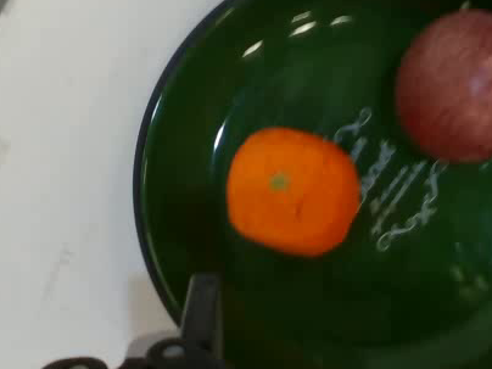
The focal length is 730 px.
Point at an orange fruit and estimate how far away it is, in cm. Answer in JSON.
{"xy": [292, 193], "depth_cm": 32.2}
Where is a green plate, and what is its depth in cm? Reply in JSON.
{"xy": [183, 236], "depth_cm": 36.8}
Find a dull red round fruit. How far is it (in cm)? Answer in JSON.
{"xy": [467, 83], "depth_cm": 30.3}
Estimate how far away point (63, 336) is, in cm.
39.5
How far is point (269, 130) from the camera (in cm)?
34.1
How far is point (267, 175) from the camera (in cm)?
32.7
